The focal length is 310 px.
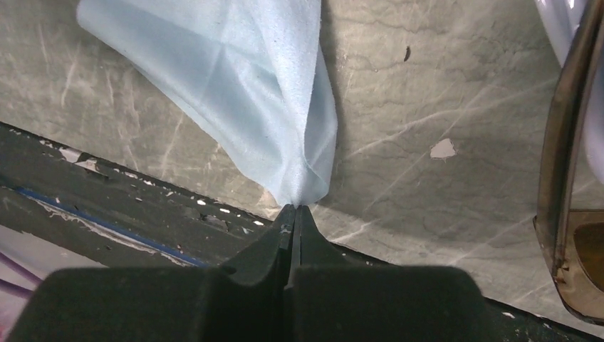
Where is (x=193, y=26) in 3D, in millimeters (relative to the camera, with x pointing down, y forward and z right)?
(-59, 126, -47)

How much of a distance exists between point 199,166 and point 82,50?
0.08 metres

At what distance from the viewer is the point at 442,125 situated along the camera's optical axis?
0.12m

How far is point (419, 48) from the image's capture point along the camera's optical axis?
10.9cm

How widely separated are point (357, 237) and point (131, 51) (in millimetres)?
136

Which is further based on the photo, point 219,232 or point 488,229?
point 219,232

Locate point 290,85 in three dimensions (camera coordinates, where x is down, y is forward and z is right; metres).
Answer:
(-0.032, 0.117, -0.007)

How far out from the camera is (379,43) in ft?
0.37

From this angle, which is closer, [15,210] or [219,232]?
[219,232]

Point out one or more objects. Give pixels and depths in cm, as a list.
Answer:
- cloth [234, 85]: 13.4 cm
- reddish-brown sunglasses [562, 179]: 8.1 cm

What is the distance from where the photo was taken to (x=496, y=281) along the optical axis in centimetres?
15.2

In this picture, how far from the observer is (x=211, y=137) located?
0.528 ft

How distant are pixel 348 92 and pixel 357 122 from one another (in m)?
0.01

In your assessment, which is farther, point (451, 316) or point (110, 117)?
point (110, 117)

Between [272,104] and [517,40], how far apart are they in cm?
9.1

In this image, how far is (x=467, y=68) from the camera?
0.11 m

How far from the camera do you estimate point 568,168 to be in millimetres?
78

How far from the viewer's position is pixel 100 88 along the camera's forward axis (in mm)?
169
